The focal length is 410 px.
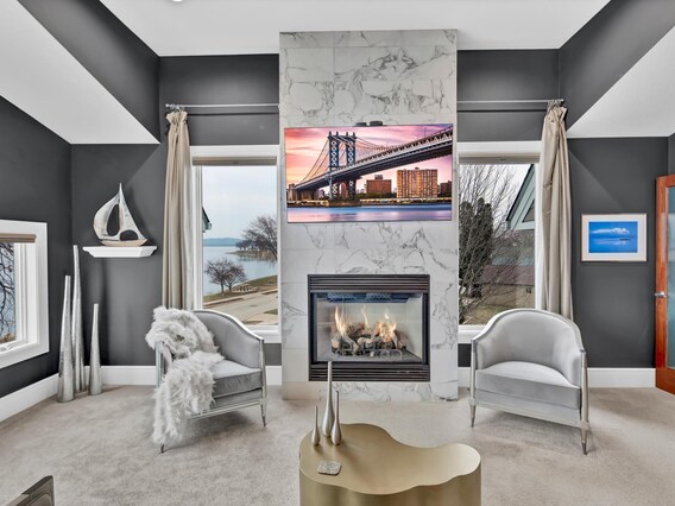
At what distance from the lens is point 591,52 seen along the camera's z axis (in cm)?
332

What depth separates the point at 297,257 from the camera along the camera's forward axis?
3590 millimetres

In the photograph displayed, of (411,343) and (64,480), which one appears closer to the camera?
(64,480)

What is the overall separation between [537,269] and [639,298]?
93 cm

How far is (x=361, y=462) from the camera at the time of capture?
1.87 metres

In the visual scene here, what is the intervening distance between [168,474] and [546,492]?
2101mm

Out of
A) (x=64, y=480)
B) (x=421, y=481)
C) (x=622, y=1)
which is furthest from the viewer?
(x=622, y=1)

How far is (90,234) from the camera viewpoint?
3.91 meters

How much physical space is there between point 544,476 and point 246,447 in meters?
1.81

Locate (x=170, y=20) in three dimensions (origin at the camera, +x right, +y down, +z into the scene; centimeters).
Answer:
(-133, -185, 329)

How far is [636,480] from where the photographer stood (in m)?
2.29

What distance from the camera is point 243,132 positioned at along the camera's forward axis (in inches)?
153

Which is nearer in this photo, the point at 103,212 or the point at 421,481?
the point at 421,481

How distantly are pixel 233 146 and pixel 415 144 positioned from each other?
1.70 meters

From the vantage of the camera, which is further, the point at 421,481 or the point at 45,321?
the point at 45,321

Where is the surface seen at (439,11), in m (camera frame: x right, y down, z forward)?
(0.79, -1.88, 3.19)

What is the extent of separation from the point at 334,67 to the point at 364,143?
722mm

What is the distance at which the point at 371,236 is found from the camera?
11.6 feet

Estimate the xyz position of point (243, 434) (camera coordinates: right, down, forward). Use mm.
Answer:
(-657, 1261, 2876)

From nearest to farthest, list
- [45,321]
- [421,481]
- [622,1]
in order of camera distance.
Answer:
[421,481]
[622,1]
[45,321]

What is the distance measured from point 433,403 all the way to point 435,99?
8.43 feet

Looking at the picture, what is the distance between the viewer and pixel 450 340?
3496 millimetres

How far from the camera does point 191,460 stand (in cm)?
254
